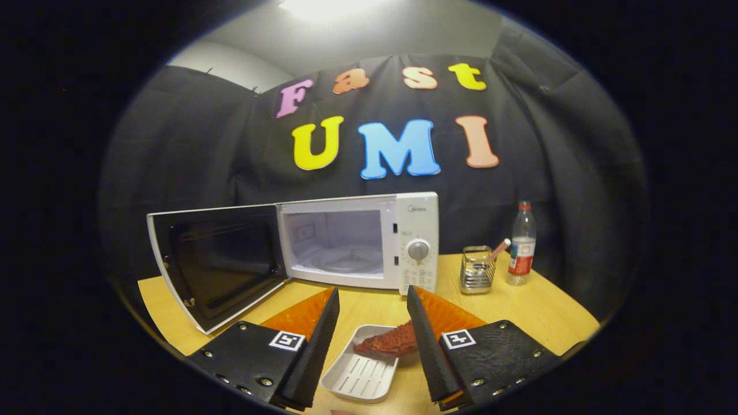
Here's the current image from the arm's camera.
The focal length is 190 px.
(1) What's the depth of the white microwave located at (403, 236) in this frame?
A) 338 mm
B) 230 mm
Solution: A
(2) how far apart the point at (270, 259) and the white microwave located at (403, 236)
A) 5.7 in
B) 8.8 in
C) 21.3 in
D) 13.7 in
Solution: D
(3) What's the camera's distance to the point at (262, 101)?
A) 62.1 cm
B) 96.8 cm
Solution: B
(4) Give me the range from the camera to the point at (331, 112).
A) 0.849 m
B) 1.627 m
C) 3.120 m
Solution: A
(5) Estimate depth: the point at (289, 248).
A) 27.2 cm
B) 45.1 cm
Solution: B
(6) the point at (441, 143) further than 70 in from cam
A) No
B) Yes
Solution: A
